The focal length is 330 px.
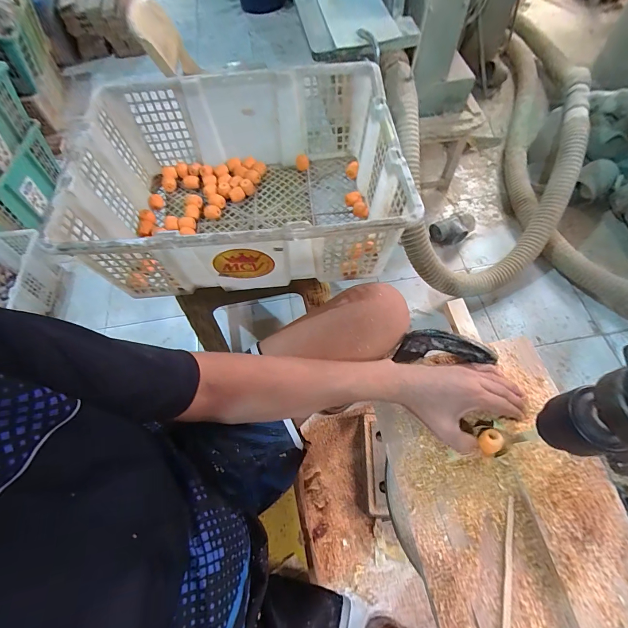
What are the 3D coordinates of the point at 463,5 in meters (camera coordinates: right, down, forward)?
(0.337, -0.696, 0.748)

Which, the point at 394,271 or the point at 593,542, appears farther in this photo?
the point at 394,271

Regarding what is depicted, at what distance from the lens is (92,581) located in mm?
235

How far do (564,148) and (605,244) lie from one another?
389mm

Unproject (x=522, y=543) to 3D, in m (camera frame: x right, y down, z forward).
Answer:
(0.231, 0.254, 0.368)

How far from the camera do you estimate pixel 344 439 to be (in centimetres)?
87.5

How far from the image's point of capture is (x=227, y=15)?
2.011 metres

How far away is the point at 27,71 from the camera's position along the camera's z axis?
4.226ft

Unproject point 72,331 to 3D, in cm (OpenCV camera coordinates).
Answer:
(-18.9, 1.3, 25.9)

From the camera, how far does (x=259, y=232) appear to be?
39.4 cm

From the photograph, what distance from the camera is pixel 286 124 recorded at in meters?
0.616

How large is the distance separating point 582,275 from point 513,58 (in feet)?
3.570

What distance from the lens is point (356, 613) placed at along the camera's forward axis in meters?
0.708

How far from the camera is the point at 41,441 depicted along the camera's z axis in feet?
0.696

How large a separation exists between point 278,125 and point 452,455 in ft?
1.994

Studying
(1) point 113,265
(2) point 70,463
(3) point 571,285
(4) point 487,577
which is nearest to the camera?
(2) point 70,463

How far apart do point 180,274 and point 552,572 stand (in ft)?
1.886

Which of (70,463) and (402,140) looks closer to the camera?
(70,463)

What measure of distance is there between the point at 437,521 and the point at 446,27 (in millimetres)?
1019

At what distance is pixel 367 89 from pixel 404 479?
610 mm

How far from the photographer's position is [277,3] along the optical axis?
6.147 feet

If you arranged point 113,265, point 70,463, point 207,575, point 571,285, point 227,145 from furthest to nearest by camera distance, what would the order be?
point 571,285
point 227,145
point 113,265
point 207,575
point 70,463

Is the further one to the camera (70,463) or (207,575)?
(207,575)
